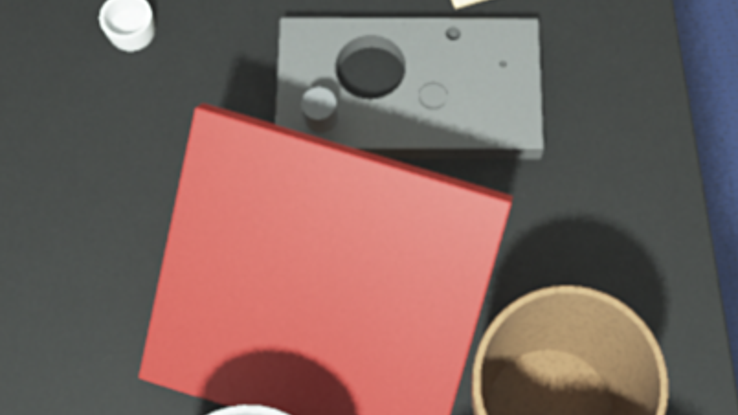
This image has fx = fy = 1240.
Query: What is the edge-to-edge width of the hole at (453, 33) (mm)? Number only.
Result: 10
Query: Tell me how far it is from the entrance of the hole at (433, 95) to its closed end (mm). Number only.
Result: 3
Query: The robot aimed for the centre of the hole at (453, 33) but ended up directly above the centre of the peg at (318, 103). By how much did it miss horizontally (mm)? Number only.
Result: 99
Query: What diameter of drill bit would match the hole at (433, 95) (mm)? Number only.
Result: 18
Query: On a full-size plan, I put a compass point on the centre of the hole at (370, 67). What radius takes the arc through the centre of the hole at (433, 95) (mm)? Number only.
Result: 43
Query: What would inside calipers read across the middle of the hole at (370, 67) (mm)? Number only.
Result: 44
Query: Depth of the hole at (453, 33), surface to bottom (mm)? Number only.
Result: 10
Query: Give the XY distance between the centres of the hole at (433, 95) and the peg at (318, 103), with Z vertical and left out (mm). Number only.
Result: 70
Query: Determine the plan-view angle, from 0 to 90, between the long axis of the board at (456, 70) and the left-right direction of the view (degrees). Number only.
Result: 1
